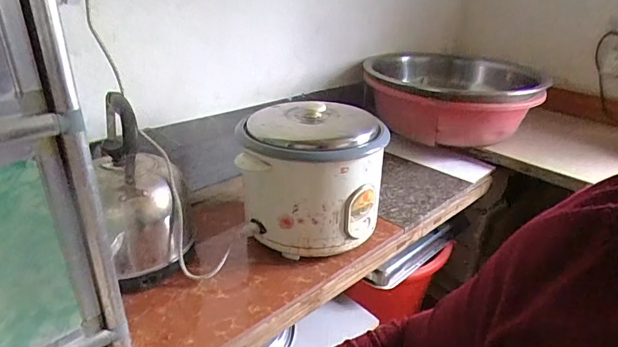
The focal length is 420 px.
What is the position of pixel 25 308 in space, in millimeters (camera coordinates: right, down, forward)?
(-332, 158, 490)

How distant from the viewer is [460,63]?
1575mm

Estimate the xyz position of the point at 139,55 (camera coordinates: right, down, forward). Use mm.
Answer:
(-454, -316, 1123)

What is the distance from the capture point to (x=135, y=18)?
96.6 cm

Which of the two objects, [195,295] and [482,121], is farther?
[482,121]

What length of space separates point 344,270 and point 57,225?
0.505 metres

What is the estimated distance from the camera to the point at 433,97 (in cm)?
114.0

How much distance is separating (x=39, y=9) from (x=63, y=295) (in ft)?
1.082

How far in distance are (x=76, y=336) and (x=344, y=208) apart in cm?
45.8

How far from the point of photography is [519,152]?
1352 mm

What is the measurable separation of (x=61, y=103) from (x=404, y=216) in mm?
758

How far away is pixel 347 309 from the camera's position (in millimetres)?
1058

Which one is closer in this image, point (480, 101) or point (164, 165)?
point (164, 165)

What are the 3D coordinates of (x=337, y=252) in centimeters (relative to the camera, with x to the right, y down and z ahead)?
(5.6, 15.6, 82.3)

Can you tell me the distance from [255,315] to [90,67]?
58.8cm

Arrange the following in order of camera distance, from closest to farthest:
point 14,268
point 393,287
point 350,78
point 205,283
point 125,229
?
point 14,268 → point 125,229 → point 205,283 → point 393,287 → point 350,78

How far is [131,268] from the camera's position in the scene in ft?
2.366

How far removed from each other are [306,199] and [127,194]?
297 mm

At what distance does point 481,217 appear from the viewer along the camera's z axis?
1.404 meters

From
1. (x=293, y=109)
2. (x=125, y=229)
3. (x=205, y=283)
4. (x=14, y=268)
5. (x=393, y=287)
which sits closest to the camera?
(x=14, y=268)

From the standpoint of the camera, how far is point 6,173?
1.424ft

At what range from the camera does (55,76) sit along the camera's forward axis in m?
0.428

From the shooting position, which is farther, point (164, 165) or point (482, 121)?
point (482, 121)
